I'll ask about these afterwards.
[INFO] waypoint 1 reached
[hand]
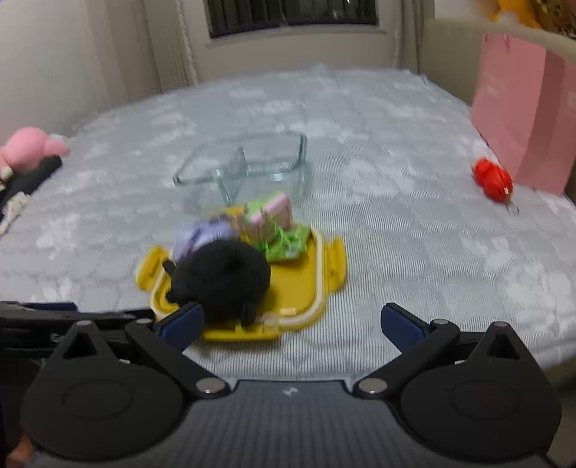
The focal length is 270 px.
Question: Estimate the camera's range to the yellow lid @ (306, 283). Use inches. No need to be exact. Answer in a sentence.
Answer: The yellow lid @ (306, 283) is at a depth of 11 inches.

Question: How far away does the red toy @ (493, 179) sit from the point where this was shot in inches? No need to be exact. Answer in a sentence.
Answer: The z-distance from the camera to the red toy @ (493, 179) is 13 inches.

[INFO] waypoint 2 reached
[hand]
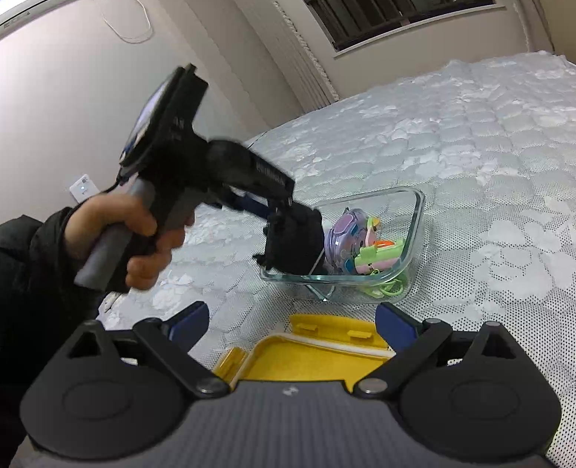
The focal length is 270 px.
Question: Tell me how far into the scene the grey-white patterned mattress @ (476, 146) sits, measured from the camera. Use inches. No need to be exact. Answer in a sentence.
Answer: The grey-white patterned mattress @ (476, 146) has a depth from the camera of 15 inches.

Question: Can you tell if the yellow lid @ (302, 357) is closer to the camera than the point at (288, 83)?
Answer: yes

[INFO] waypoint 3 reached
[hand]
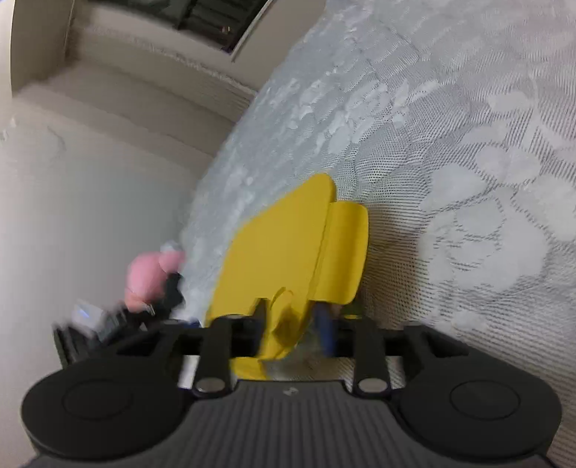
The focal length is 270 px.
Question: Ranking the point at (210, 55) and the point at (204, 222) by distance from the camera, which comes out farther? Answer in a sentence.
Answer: Between the point at (210, 55) and the point at (204, 222), the one lying at greater depth is the point at (210, 55).

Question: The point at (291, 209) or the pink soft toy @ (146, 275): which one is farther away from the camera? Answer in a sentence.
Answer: Of the point at (291, 209) and the pink soft toy @ (146, 275), the camera is farther from the pink soft toy @ (146, 275).

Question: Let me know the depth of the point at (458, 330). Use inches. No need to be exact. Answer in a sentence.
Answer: From the lens, the point at (458, 330) is about 5 inches away.

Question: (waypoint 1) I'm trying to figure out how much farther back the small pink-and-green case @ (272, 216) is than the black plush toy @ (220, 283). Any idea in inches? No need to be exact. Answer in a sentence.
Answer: Subtracting the depth of the black plush toy @ (220, 283) from that of the small pink-and-green case @ (272, 216) gives 3 inches.

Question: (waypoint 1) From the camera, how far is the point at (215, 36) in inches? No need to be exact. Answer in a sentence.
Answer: The point at (215, 36) is at a depth of 72 inches.

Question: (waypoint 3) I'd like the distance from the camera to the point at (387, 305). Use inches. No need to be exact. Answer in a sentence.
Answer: The z-distance from the camera to the point at (387, 305) is 7 inches.

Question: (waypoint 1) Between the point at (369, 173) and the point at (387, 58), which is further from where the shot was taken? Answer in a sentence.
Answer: Between the point at (369, 173) and the point at (387, 58), the one that lies farther from the camera is the point at (387, 58).

